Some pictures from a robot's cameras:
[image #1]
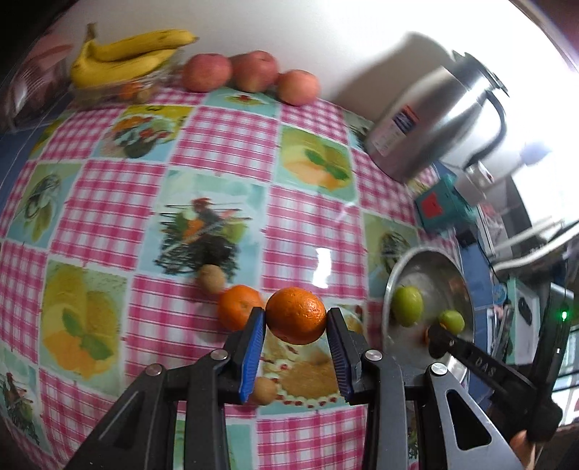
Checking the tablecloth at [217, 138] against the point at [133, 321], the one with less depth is the point at [133, 321].
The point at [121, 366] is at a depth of 0.13 meters.
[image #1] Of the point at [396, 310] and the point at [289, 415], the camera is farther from the point at [396, 310].
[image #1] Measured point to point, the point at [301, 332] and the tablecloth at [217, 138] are 0.25 meters apart.
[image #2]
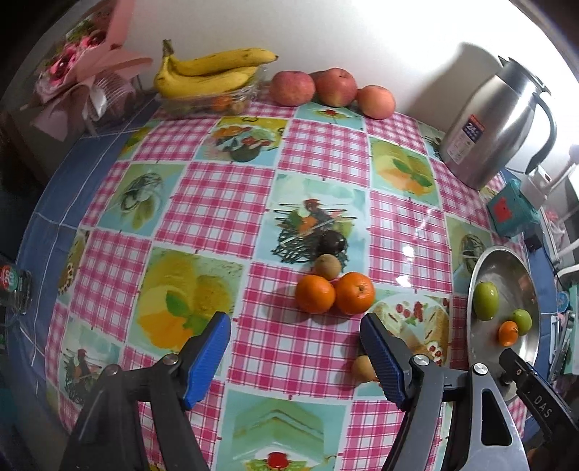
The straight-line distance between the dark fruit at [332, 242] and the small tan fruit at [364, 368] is 0.13 meters.
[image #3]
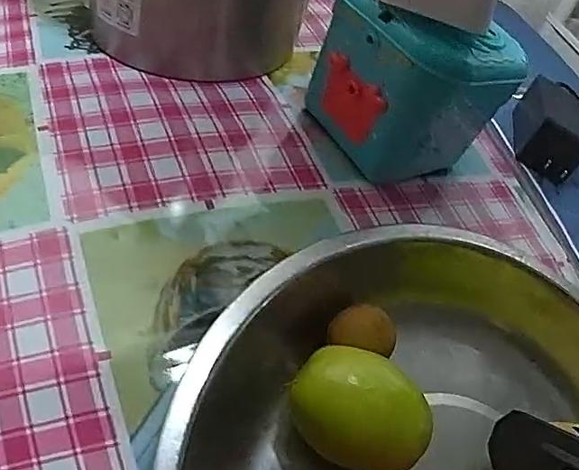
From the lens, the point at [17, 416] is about 0.17 meters away.
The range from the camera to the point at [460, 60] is 0.22 meters.
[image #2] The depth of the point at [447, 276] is 0.23 meters.
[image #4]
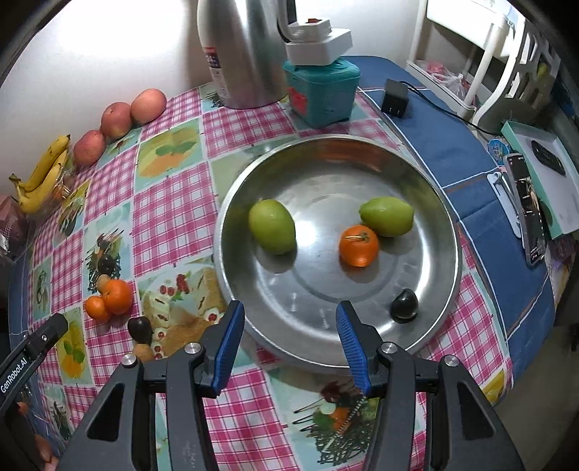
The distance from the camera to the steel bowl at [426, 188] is 0.20 meters.
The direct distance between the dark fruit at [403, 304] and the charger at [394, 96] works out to 0.29 meters.
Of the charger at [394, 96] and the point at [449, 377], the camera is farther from the charger at [394, 96].
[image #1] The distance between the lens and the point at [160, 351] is 0.15 meters.
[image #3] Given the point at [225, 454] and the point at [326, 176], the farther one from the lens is the point at [326, 176].
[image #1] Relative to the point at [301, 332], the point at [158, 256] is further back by 0.07 meters.
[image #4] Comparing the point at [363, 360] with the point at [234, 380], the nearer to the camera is the point at [363, 360].
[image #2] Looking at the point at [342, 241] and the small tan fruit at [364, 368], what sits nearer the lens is the small tan fruit at [364, 368].
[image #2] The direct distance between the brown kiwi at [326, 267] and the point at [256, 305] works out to 0.08 meters.
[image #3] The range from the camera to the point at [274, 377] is 0.19 meters.
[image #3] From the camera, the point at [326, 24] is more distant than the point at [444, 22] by 0.16 meters.
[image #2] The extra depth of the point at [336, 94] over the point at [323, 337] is 0.11 meters.
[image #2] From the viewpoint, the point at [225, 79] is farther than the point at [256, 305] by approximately 0.05 meters.
